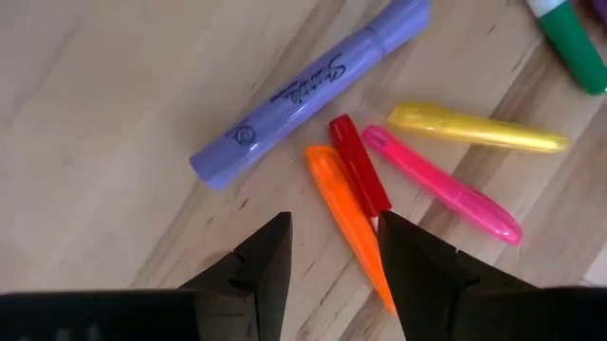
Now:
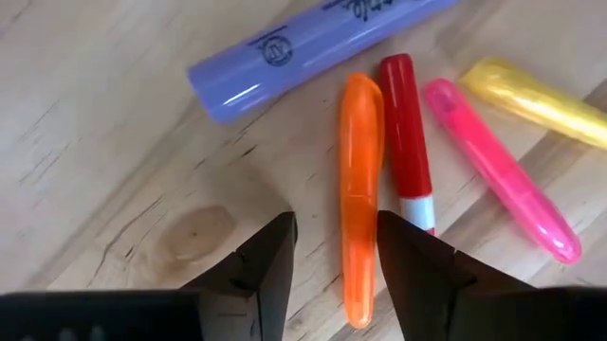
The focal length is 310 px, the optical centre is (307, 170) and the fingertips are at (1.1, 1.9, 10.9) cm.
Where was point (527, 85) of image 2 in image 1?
[437, 116]
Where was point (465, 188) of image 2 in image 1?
[416, 199]
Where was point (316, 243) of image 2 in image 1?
[309, 261]
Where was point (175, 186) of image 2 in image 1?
[197, 237]
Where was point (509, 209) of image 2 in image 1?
[455, 210]
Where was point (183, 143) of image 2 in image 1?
[197, 207]
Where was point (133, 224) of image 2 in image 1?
[173, 269]
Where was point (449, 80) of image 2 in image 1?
[377, 125]
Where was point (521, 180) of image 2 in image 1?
[454, 186]
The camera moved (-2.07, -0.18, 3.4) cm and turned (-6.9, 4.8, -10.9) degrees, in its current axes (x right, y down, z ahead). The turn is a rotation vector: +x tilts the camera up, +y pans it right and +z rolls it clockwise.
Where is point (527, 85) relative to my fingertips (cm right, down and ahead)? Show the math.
Same point in image 1: (437, 116)
Lens distortion: small
Without the rotation = (437, 116) rotated by (6.9, -4.8, 10.9) degrees = (421, 102)
Parallax in x = 421 - 527 = -106 px
Pixels from centre = 421 - 307 = 114 px
Depth = (focal length * move right - pixels from centre * move ahead) / parallax = (310 * (-2.07) - 114 * 3.4) / (-106) = (-641.7 - 387.6) / (-106) = -1029.3 / (-106) = 9.7 cm
Right of the camera = (x - centre x) * depth / focal length = (527 - 307) * 9.7 / 310 = 6.9 cm
Down from the camera = (y - centre y) * depth / focal length = (85 - 170) * 9.7 / 310 = -2.7 cm
Offset = (right, down, depth) - fingertips = (6.9, -2.7, 9.7) - (1.1, 1.9, 10.9) = (5.8, -4.6, -1.2) cm
Would the fingertips close on that exact spot? no
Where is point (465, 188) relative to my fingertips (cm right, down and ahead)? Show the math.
Same point in image 1: (416, 199)
Lens distortion: small
Without the rotation = (416, 199) rotated by (6.9, -4.8, 10.9) degrees = (383, 179)
Parallax in x = 383 - 465 = -82 px
Pixels from centre = 383 - 307 = 76 px
Depth = (focal length * move right - pixels from centre * move ahead) / parallax = (310 * (-2.07) - 76 * 3.4) / (-82) = (-641.7 - 258.4) / (-82) = -900.1 / (-82) = 11.0 cm
Right of the camera = (x - centre x) * depth / focal length = (465 - 307) * 11.0 / 310 = 5.6 cm
Down from the camera = (y - centre y) * depth / focal length = (188 - 170) * 11.0 / 310 = 0.6 cm
Offset = (right, down, depth) - fingertips = (5.6, 0.6, 11.0) - (1.1, 1.9, 10.9) = (4.5, -1.3, 0.1) cm
Would the fingertips close on that exact spot? maybe
